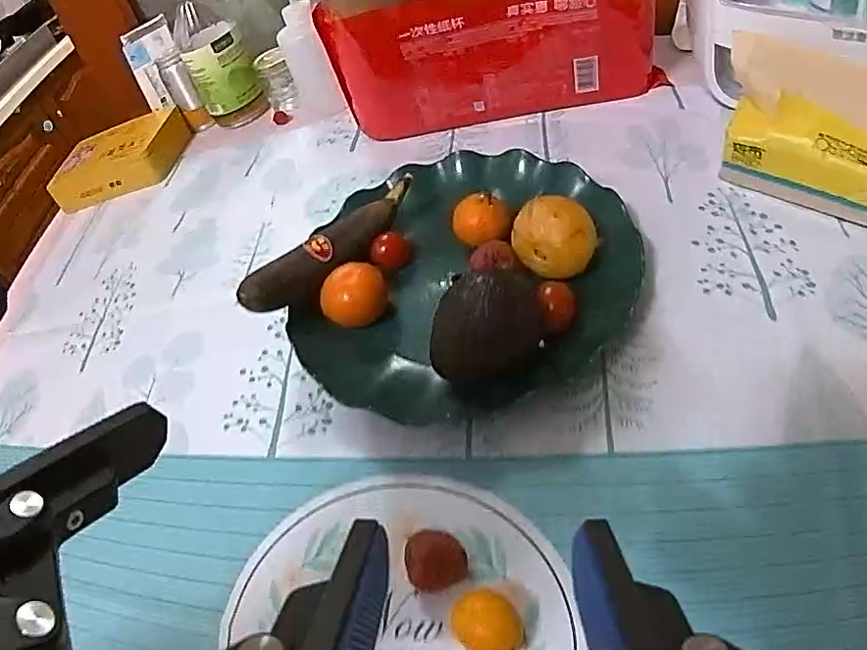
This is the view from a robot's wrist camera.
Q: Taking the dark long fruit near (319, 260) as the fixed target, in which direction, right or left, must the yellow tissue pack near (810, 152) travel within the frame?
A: left
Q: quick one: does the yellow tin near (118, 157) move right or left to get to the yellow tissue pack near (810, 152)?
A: right
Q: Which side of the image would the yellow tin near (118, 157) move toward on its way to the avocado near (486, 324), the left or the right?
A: right
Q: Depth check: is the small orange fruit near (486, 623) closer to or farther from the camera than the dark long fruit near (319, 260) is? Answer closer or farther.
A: closer
